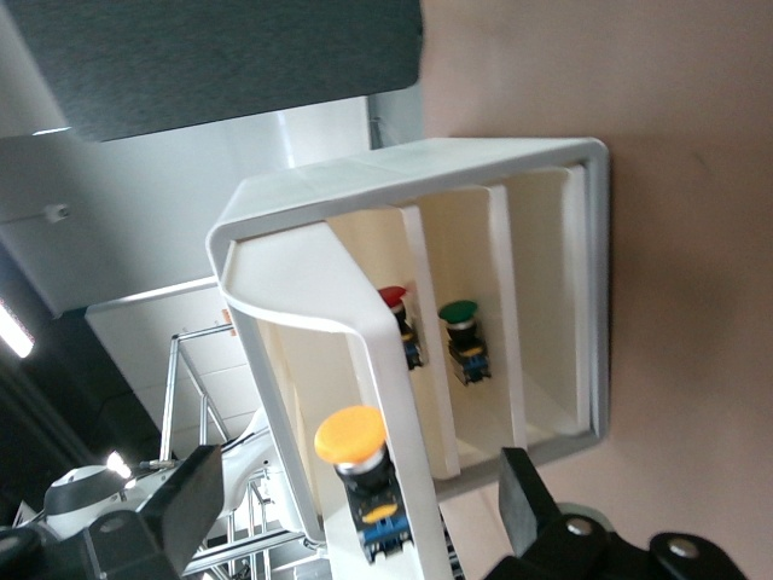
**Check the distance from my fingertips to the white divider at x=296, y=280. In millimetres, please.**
90 millimetres

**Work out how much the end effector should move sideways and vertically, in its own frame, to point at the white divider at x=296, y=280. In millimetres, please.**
left: 32 millimetres, then up: 64 millimetres

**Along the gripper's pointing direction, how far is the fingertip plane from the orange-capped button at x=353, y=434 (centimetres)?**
7 centimetres

